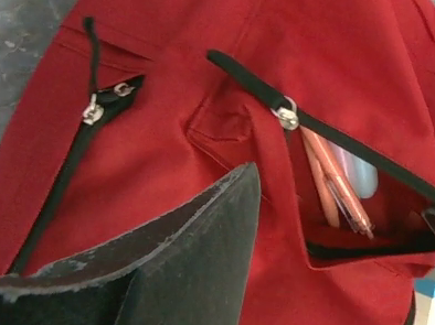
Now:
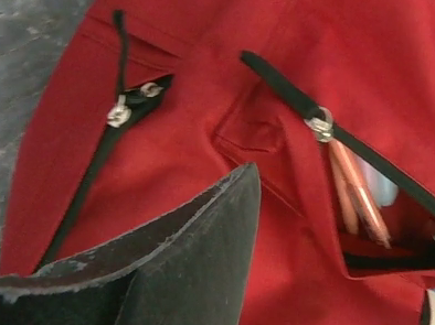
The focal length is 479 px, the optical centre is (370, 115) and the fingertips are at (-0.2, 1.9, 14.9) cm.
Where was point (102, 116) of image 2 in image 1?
[76, 115]
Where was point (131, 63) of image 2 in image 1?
[104, 67]
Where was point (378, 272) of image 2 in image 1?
[348, 260]
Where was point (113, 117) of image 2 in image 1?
[87, 115]
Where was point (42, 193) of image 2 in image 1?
[17, 193]
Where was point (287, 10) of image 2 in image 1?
[252, 12]
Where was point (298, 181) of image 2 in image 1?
[265, 167]
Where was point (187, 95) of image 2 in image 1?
[158, 93]
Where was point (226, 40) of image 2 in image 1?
[194, 41]
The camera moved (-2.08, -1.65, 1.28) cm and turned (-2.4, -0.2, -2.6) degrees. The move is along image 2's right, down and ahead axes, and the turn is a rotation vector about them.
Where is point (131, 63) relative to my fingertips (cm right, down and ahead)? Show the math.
Same point in image 1: (104, 67)
Lens distortion: small
Without the rotation = (104, 67) rotated by (2.4, 0.2, 2.6) degrees = (108, 35)
Shift in y = 35 - 63 = -28 px
Pixels from centre = 35 - 115 = -80 px
Depth = (focal length * move down - pixels from centre * move ahead) / shift = (479 * (-1.65) - (-80) * 1.28) / (-28) = (-790.35 - (-102.4)) / (-28) = -687.95 / (-28) = 24.6 cm
Right of the camera = (x - centre x) * depth / focal length = (131 - 370) * 24.6 / 479 = -12.3 cm
Down from the camera = (y - centre y) * depth / focal length = (63 - 115) * 24.6 / 479 = -2.7 cm
Offset = (right, down, depth) - fingertips = (-12.3, -2.7, 24.6) - (-0.2, 1.9, 14.9) = (-12.1, -4.6, 9.7) cm
Between the fingers? no
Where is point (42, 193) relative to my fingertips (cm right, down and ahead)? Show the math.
Same point in image 1: (17, 193)
Lens distortion: small
Without the rotation = (17, 193) rotated by (2.4, 0.2, 2.6) degrees = (19, 156)
Shift in y = 156 - 193 = -37 px
Pixels from centre = 156 - 115 = 41 px
Depth = (focal length * move down - pixels from centre * move ahead) / shift = (479 * (-1.65) - 41 * 1.28) / (-37) = (-790.35 - 52.48) / (-37) = -842.83 / (-37) = 22.8 cm
Right of the camera ~ -15.8 cm
Down from the camera ~ 3.7 cm
Offset = (right, down, depth) - fingertips = (-15.8, 3.7, 22.8) - (-0.2, 1.9, 14.9) = (-15.6, 1.8, 7.9) cm
Between the fingers? no
